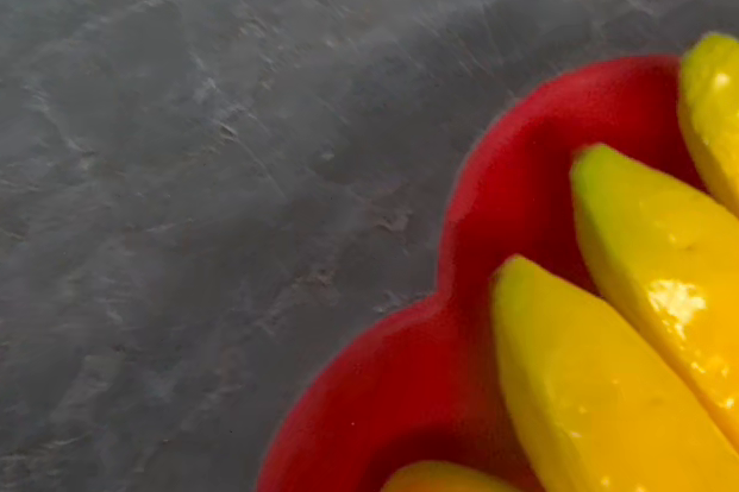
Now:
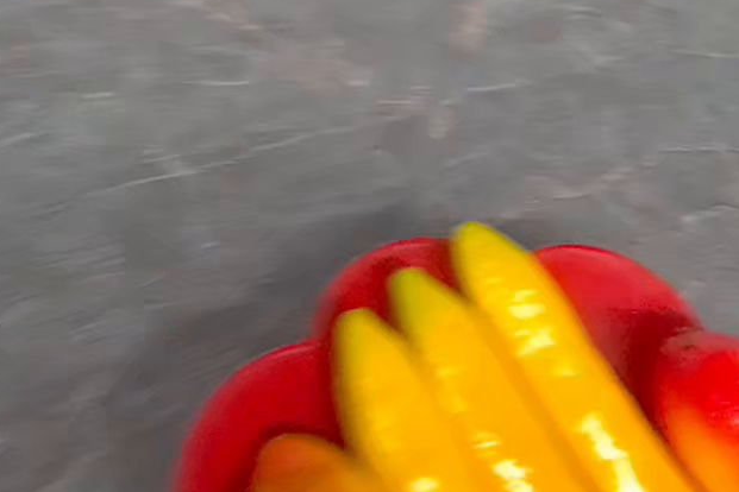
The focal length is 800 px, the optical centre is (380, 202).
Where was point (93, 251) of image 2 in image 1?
[53, 150]
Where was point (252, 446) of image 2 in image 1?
[367, 482]
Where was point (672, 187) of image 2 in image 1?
out of view
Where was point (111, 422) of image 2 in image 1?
[127, 431]
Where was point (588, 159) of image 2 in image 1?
out of view
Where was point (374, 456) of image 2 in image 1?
out of view
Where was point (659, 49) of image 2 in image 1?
out of view
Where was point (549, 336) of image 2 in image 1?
out of view
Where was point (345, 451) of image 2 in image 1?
out of view
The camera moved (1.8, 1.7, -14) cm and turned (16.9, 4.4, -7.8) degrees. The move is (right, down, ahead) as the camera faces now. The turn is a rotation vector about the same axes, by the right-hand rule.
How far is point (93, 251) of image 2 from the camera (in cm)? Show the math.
Match in image 1: (53, 150)
Lens distortion: small
Corrected for the turn = (53, 150) rotated by (-16.9, -4.4, 7.8) degrees = (-33, 340)
Shift in x = -33 − 93 = -126 px
Pixels from centre = -33 − 380 = -413 px
Depth = (focal length × move right − pixels from centre × move ahead) / shift = (800 × 1.8 − (-413) × (-14)) / (-126) = (1440 − 5782) / (-126) = -4342 / (-126) = 34.5 cm
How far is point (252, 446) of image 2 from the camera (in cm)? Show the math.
Match in image 1: (367, 482)
Lens distortion: small, but non-square pixels can throw off triangulation
Depth ≈ 27.1 cm
